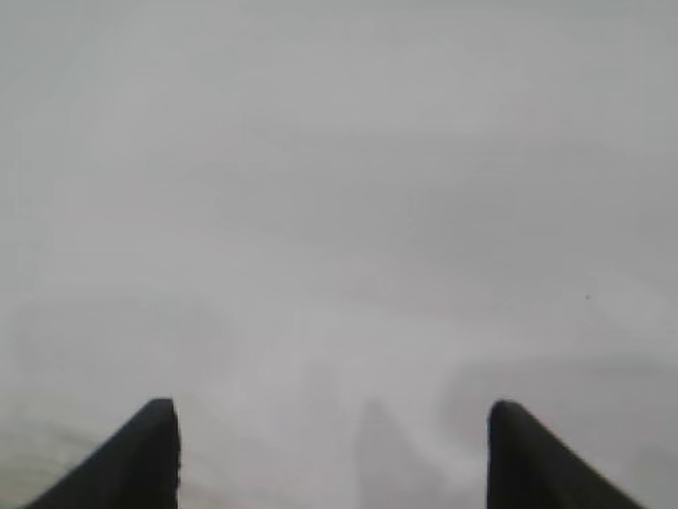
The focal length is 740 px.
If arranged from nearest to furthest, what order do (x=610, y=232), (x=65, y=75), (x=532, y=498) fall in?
(x=532, y=498)
(x=610, y=232)
(x=65, y=75)

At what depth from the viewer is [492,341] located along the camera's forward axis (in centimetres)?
26.0

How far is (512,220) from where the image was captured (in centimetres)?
27.2

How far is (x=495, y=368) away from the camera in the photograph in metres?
0.257

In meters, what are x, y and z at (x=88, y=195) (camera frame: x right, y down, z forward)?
(-0.114, -0.027, 0.340)

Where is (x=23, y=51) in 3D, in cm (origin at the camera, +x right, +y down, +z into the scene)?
(-16.2, -10.5, 38.5)

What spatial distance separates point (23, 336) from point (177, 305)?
74 mm

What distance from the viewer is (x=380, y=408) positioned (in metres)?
0.264

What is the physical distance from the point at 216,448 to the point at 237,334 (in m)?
0.044

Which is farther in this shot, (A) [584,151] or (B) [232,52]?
(B) [232,52]

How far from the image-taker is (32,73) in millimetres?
378

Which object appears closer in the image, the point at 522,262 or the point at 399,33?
the point at 522,262

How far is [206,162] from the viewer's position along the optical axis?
0.325m

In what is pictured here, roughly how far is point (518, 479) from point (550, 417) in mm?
151

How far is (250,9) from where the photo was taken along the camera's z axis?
0.348 meters

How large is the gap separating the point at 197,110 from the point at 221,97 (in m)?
0.013

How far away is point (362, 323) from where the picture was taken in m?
0.277

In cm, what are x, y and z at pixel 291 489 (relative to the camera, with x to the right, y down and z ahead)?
(-1.7, 8.4, 26.5)

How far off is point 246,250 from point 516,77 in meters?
0.128

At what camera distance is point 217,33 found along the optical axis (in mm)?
349

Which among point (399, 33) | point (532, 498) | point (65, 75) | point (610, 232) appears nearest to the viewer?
point (532, 498)

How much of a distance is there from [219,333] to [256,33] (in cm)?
14.1

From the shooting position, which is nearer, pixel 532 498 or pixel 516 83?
pixel 532 498
